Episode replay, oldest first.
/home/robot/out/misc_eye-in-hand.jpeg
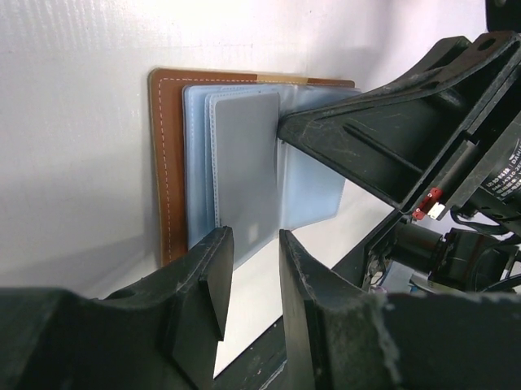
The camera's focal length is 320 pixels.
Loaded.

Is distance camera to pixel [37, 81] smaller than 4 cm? no
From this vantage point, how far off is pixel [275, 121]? Pixel [275, 121] sits 17.5 cm from the camera.
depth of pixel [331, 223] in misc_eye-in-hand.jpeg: Relative to the camera, pixel [331, 223] in misc_eye-in-hand.jpeg sits at a depth of 29.4 cm.
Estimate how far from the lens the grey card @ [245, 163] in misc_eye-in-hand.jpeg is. Relative to the camera, the grey card @ [245, 163] in misc_eye-in-hand.jpeg sits at a depth of 16.4 cm.
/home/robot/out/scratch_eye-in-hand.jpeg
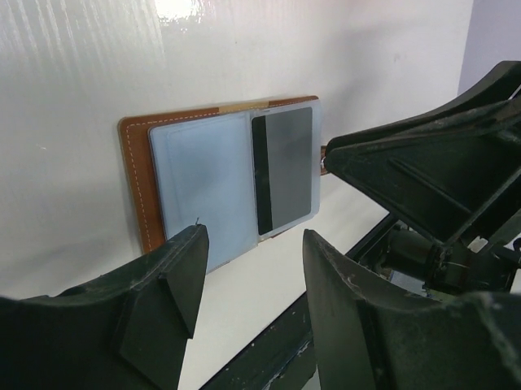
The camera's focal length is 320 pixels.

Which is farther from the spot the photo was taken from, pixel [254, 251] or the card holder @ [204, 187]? In terms of distance to the camera, between pixel [254, 251] and the card holder @ [204, 187] the larger belongs to pixel [254, 251].
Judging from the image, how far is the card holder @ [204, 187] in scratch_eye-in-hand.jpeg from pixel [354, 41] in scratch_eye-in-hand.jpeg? The estimated distance from pixel [354, 41] in scratch_eye-in-hand.jpeg to the card holder @ [204, 187] in scratch_eye-in-hand.jpeg is 19.6 cm.
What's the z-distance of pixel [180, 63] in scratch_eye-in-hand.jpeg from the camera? The camera depth at pixel [180, 63] in scratch_eye-in-hand.jpeg is 16.4 cm.
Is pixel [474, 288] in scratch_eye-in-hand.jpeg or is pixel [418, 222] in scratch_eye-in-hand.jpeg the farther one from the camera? Given pixel [474, 288] in scratch_eye-in-hand.jpeg and pixel [418, 222] in scratch_eye-in-hand.jpeg, the farther one from the lens is pixel [474, 288] in scratch_eye-in-hand.jpeg.
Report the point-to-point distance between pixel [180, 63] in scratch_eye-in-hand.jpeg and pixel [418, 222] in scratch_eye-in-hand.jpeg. The Euclidean distance from pixel [180, 63] in scratch_eye-in-hand.jpeg to pixel [418, 222] in scratch_eye-in-hand.jpeg measures 15.7 cm.
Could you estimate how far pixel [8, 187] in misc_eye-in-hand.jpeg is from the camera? The range from the camera to pixel [8, 187] in misc_eye-in-hand.jpeg is 9.8 cm.
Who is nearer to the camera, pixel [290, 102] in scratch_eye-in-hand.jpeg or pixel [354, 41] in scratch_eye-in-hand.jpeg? Looking at pixel [290, 102] in scratch_eye-in-hand.jpeg and pixel [354, 41] in scratch_eye-in-hand.jpeg, the camera sits closer to pixel [290, 102] in scratch_eye-in-hand.jpeg.
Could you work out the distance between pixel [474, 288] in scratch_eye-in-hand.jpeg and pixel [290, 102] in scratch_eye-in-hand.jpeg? The 3D distance between pixel [474, 288] in scratch_eye-in-hand.jpeg and pixel [290, 102] in scratch_eye-in-hand.jpeg comes to 31.0 cm.
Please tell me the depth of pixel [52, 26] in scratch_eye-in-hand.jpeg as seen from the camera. Pixel [52, 26] in scratch_eye-in-hand.jpeg appears at a camera distance of 12.2 cm.
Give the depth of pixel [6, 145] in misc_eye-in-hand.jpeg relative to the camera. Relative to the camera, pixel [6, 145] in misc_eye-in-hand.jpeg sits at a depth of 9.4 cm.
